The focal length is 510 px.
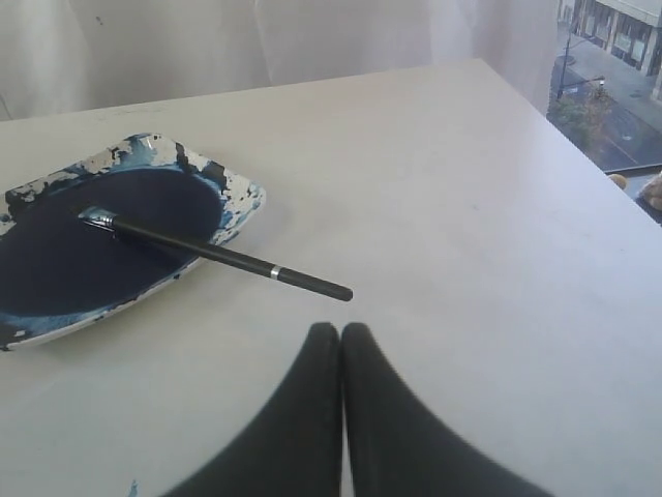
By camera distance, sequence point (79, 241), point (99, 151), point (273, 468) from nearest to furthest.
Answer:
point (273, 468)
point (79, 241)
point (99, 151)

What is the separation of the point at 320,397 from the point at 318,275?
0.297 m

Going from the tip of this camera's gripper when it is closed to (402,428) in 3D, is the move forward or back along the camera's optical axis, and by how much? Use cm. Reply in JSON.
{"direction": "back", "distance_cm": 4.5}

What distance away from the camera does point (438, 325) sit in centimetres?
33.1

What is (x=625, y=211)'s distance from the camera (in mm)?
410

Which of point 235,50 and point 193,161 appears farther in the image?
point 235,50

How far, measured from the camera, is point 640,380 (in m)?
0.285

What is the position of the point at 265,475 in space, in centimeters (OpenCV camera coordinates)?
(-0.8, 3.1, 6.4)

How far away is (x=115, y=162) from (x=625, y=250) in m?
0.477

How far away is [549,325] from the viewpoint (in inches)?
12.70

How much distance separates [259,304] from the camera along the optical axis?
36.3 centimetres

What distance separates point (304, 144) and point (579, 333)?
348 mm

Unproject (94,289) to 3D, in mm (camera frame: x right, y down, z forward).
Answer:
(-175, 47, 381)

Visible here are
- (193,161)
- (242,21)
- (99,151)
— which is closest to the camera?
(193,161)

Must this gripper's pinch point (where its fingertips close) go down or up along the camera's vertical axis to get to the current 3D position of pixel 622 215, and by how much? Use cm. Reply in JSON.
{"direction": "up", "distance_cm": 4.2}

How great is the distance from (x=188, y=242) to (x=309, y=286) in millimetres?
112

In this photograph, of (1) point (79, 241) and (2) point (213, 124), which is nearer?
(1) point (79, 241)

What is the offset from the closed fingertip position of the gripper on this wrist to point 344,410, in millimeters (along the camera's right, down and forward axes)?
(1, 2, -20)

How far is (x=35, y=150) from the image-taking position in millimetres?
618

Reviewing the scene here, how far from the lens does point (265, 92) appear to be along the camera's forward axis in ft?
2.322

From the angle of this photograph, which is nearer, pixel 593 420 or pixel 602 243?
pixel 593 420

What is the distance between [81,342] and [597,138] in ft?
7.002

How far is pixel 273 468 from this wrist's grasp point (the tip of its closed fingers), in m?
0.055

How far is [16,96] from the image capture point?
30.88 inches

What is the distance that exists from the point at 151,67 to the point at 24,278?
44.8cm

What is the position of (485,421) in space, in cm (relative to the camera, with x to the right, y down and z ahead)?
(8.2, 10.4, 27.3)

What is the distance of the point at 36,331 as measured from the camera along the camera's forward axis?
0.340 meters
